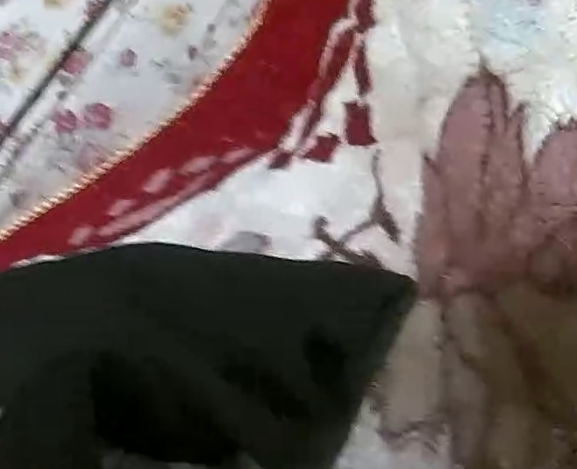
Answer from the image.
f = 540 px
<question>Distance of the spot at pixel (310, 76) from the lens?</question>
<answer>About 33.7 cm</answer>
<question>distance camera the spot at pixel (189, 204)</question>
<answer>About 34.8 cm</answer>
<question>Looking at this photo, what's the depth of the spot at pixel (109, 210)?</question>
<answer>About 39.2 cm</answer>
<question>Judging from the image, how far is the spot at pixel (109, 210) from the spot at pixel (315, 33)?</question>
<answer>About 19.8 cm</answer>
